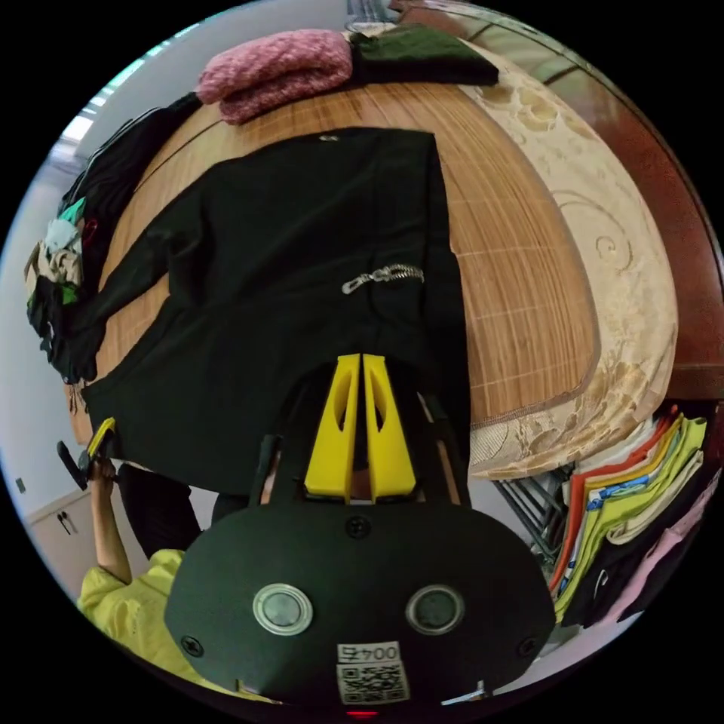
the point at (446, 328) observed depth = 10.0 inches
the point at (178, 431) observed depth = 12.9 inches
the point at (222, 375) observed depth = 11.7 inches
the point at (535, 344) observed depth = 9.6 inches
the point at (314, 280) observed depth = 10.5 inches
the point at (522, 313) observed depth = 9.6 inches
